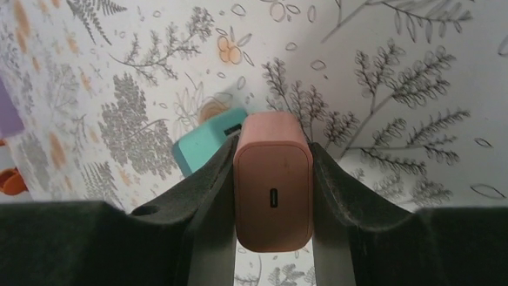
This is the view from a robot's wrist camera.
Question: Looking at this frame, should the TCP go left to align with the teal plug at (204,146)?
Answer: yes

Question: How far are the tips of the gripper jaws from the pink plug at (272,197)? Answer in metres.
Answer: 0.035

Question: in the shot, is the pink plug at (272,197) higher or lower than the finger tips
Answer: lower

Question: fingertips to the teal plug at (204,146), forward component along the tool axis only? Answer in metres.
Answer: 0.012

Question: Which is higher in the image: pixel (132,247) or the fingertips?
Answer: the fingertips

